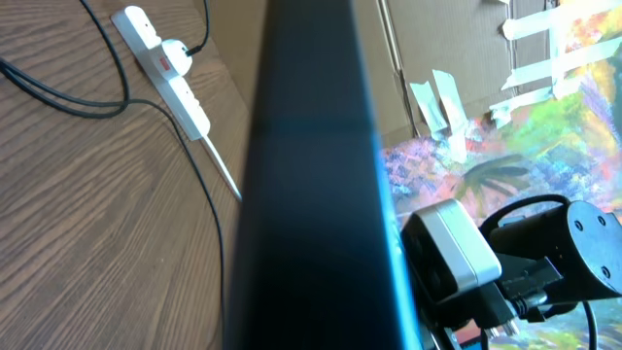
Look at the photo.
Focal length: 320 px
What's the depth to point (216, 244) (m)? Close to 0.489 m.
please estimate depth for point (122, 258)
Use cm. 31.1 cm or so.
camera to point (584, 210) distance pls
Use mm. Close to 198 mm.
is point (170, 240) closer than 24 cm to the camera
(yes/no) No.
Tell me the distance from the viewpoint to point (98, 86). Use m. Around 0.360 m.
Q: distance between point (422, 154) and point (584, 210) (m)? Around 0.870 m.
